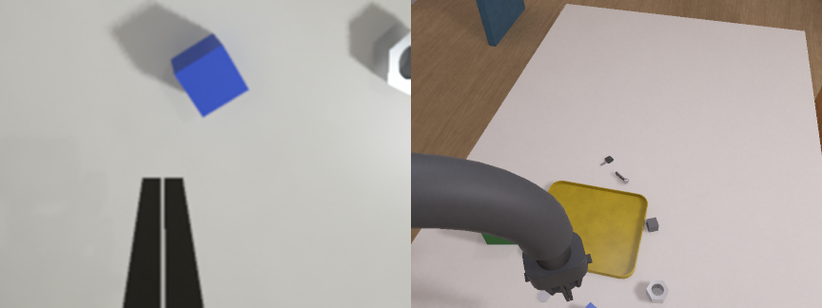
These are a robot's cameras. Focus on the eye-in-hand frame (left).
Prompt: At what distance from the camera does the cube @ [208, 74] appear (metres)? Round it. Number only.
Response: 0.20

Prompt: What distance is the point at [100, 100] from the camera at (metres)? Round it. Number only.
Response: 0.22

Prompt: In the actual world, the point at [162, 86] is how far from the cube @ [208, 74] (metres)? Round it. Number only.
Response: 0.04

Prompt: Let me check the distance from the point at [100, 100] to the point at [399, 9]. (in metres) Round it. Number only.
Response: 0.21

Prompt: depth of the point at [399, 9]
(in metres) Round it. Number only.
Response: 0.22

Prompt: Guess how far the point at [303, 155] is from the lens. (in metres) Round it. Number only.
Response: 0.27

